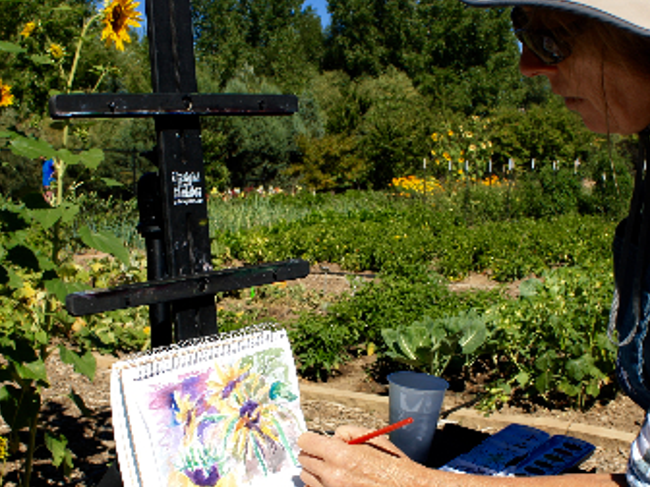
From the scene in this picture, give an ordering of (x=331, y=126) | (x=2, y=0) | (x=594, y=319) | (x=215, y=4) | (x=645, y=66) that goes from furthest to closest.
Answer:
(x=215, y=4), (x=331, y=126), (x=594, y=319), (x=2, y=0), (x=645, y=66)

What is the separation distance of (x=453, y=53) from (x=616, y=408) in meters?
48.1

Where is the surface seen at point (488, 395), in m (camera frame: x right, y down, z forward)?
(0.99, 0.92, 4.42)

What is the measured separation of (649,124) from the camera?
44.3 inches

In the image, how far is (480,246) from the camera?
361 inches

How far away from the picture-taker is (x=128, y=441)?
4.50 feet

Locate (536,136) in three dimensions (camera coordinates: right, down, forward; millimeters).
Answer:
(7052, -3550, 24707)

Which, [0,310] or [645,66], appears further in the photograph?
[0,310]

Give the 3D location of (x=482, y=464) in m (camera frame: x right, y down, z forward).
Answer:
(0.35, 0.49, 1.60)

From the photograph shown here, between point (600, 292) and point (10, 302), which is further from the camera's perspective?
point (600, 292)

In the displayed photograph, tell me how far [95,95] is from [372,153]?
66.2ft

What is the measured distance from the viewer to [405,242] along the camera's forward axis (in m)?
9.25

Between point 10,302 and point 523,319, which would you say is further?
point 523,319

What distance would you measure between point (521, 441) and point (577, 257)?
7.56 metres

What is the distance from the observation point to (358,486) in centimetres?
124

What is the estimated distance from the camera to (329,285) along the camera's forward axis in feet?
26.2

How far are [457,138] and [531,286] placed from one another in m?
12.8

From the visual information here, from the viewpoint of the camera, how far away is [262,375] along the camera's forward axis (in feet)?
5.27

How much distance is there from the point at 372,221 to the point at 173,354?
9997 millimetres

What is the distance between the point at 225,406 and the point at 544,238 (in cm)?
862

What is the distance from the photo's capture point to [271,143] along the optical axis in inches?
891

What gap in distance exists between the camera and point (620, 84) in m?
1.09

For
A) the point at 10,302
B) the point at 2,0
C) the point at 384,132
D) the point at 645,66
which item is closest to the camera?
the point at 645,66
